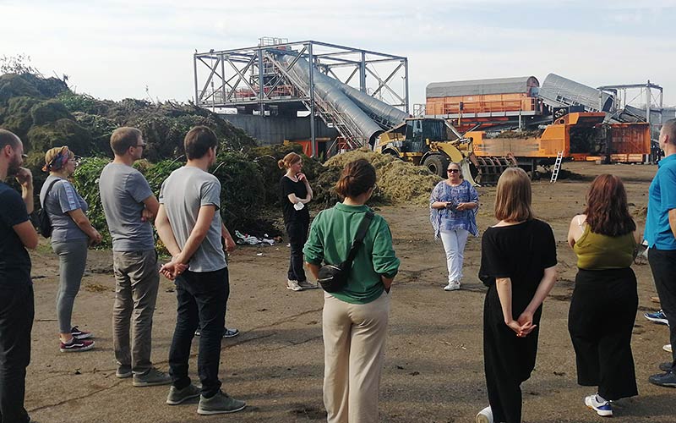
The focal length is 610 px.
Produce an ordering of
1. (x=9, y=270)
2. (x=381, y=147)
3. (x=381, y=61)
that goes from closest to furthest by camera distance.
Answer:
(x=9, y=270), (x=381, y=147), (x=381, y=61)

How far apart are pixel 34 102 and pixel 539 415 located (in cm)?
1588

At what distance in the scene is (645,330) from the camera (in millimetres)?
6219

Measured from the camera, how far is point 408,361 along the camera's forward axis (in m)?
5.37

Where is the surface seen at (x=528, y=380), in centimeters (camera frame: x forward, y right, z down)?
(493, 153, 136)

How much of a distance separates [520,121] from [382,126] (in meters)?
10.6

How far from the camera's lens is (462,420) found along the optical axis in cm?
423

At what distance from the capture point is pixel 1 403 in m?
3.84

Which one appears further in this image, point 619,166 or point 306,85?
point 306,85

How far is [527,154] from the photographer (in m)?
25.6

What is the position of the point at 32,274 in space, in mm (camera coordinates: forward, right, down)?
(9016, -4499, 927)

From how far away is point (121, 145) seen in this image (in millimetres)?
4820

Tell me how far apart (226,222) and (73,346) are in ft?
19.3

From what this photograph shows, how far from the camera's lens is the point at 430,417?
14.0ft

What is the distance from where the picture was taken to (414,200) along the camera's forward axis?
1831 cm

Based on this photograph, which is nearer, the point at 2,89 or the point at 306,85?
the point at 2,89

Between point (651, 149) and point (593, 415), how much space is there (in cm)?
3257

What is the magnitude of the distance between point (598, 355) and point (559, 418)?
522 mm

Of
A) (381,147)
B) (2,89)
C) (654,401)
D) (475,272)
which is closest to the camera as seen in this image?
(654,401)

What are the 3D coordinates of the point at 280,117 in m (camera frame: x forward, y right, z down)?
(41.81, -3.90, -6.44)

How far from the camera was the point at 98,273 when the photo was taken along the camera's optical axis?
9.38 meters

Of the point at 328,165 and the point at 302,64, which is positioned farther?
the point at 302,64

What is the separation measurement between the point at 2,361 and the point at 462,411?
3.06 meters
